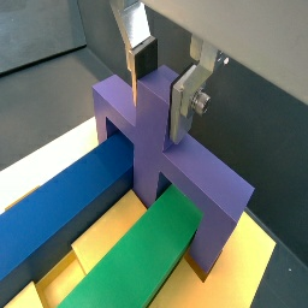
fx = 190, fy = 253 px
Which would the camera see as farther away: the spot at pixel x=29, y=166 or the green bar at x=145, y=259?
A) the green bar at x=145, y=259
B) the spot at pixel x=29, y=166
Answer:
B
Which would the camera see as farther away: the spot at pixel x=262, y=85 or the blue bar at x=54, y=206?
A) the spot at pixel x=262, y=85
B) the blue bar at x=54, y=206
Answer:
A
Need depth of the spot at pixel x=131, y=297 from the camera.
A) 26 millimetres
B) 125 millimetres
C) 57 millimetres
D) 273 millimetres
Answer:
B
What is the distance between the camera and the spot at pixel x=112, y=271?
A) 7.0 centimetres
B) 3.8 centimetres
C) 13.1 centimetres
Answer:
C
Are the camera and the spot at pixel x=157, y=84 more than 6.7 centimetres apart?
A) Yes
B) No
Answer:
A
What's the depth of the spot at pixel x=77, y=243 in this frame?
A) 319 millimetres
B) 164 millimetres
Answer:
B
